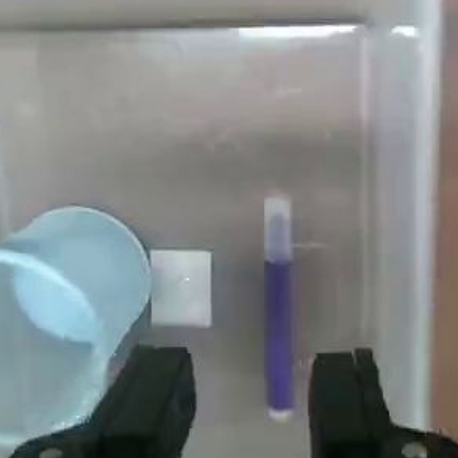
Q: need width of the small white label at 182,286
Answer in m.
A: I'd estimate 0.034 m.
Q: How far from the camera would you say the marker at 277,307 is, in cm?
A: The depth is 35.3 cm.
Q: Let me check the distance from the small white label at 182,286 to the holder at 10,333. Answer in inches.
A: It comes to 4.0 in.
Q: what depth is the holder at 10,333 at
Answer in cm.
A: I'd say 34.7 cm.
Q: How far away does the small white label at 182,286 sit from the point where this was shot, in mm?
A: Close to 355 mm.
